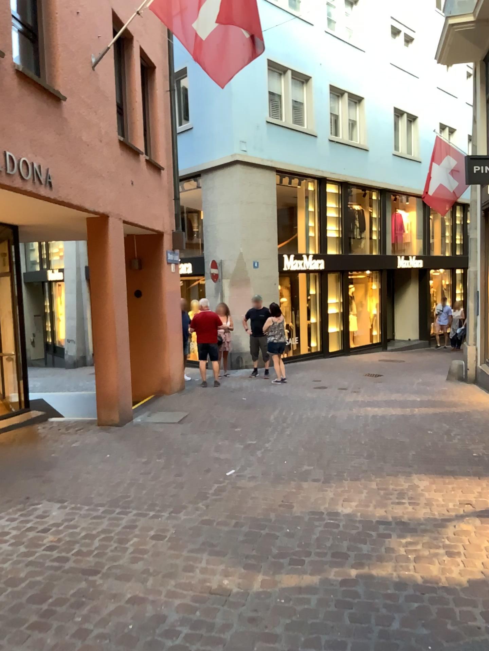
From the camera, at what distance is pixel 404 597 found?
8.21 ft

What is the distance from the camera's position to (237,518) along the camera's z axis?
3562 mm

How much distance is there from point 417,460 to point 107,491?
2.68 m

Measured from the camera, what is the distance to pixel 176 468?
4758 millimetres

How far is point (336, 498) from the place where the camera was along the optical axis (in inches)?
155

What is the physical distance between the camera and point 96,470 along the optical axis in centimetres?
461

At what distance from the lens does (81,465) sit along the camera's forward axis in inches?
186

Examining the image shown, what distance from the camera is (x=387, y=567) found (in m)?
2.82

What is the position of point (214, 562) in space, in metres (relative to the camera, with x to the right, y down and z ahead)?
(-0.16, 1.30, 2.91)

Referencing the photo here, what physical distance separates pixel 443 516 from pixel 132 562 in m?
1.98

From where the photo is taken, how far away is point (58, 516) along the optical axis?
11.5ft

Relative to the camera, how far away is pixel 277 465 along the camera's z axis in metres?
4.84

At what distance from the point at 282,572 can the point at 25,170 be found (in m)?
3.79

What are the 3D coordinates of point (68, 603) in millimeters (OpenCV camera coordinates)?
(-786, 1282, 2451)

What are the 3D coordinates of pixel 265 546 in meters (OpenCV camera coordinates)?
(0.12, 1.31, 3.11)
